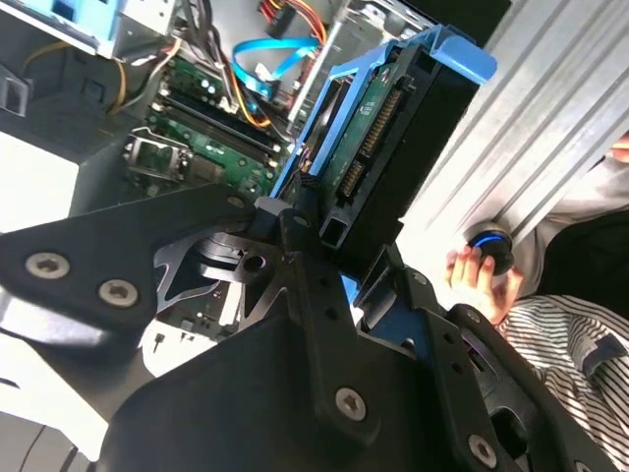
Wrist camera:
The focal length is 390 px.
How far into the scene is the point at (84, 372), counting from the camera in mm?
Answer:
64 millimetres
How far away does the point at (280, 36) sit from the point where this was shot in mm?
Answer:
281 millimetres
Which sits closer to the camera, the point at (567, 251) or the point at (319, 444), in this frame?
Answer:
the point at (319, 444)
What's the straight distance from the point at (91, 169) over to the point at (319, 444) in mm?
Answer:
410 millimetres
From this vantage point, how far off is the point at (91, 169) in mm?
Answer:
391 millimetres
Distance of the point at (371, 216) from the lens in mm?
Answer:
126 millimetres
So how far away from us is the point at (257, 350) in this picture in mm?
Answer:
75 millimetres
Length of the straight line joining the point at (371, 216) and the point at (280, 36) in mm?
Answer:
211 millimetres
